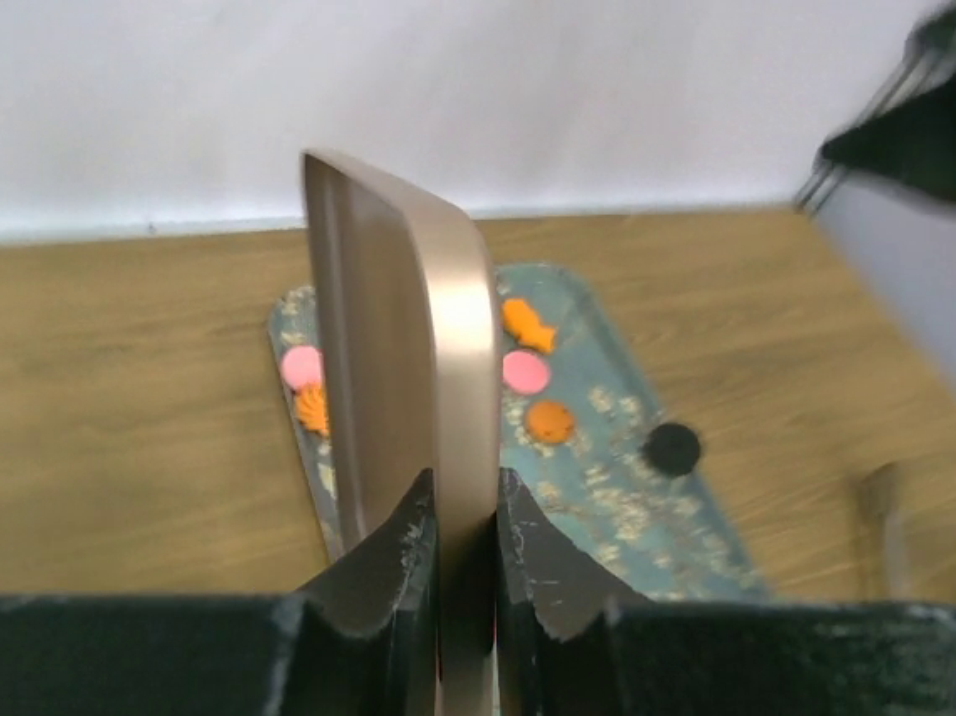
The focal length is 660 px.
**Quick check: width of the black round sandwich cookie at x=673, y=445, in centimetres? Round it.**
4 cm

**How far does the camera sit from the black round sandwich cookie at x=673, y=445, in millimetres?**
547 mm

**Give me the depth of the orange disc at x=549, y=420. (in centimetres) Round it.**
54 cm

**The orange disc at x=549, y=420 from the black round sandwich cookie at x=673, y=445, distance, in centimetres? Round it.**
11 cm

